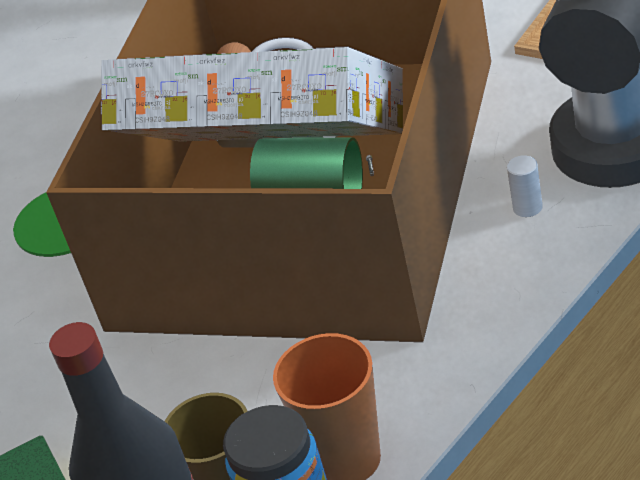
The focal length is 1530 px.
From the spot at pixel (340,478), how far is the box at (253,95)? approximately 0.32 m
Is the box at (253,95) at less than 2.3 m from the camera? yes
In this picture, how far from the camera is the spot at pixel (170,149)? approximately 1.53 m
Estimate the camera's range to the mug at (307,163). approximately 1.39 m
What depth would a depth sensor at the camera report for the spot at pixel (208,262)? approximately 1.30 m
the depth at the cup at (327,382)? approximately 1.21 m
